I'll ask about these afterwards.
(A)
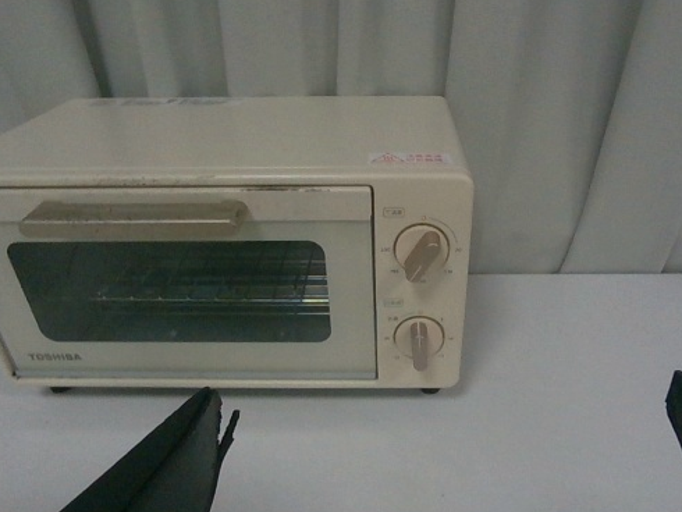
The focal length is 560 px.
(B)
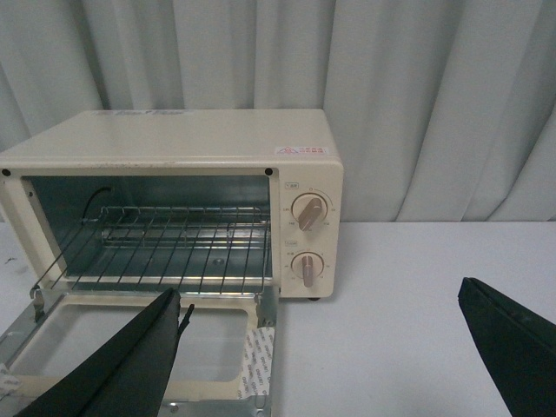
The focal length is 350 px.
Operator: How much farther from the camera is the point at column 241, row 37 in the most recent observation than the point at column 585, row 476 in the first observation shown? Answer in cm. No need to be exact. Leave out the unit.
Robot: 7
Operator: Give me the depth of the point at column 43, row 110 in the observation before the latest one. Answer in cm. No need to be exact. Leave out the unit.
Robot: 54
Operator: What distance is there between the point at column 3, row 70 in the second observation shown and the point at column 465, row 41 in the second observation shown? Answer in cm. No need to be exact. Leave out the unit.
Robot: 61
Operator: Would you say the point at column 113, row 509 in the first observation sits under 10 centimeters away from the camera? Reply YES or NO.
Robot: YES
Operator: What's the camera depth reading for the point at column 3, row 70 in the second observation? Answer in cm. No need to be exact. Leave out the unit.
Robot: 47
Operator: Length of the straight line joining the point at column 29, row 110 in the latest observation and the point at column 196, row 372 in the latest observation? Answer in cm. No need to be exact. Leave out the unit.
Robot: 44
